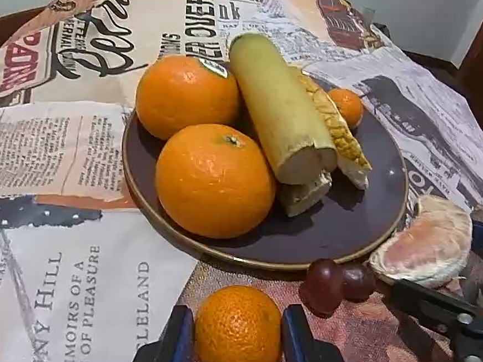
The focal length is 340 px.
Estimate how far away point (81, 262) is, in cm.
15.8
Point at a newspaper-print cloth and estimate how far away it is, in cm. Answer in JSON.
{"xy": [0, 265], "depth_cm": 14.2}
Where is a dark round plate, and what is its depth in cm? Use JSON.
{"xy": [348, 223], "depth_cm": 20.2}
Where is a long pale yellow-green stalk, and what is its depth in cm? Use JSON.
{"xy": [293, 135], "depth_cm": 14.8}
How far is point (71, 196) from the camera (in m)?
0.179
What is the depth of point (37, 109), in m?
0.210
